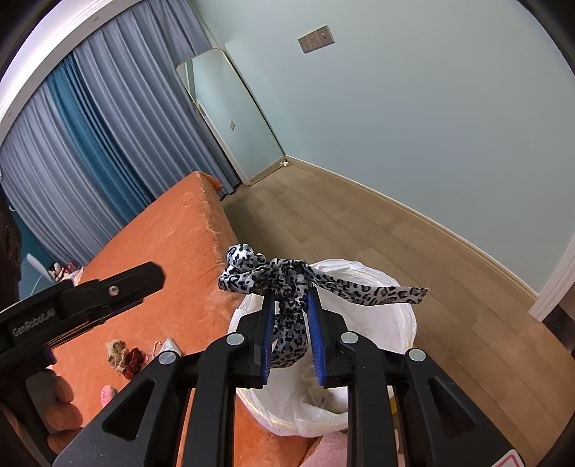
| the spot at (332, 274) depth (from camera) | 0.332 m |
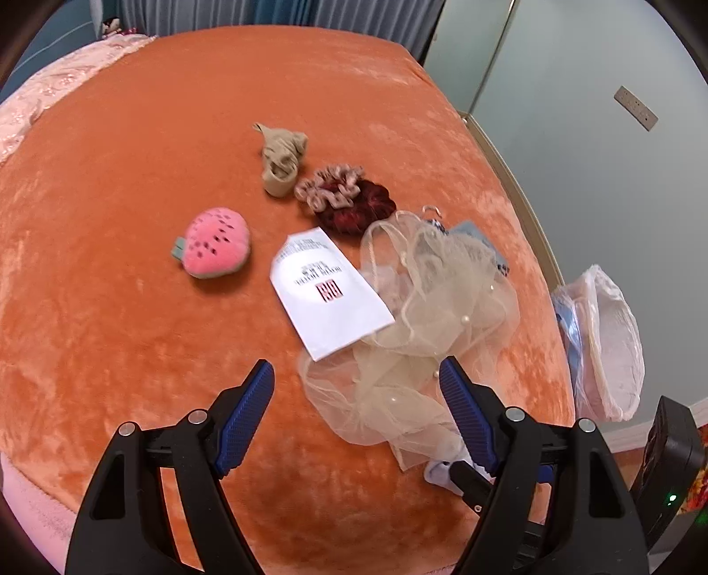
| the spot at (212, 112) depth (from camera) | 0.333 m |
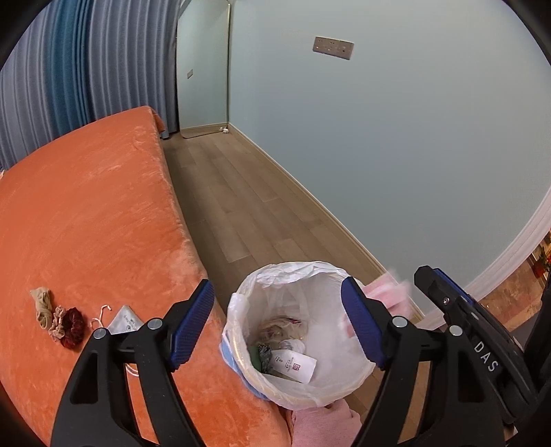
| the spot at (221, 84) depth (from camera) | 1.653 m |
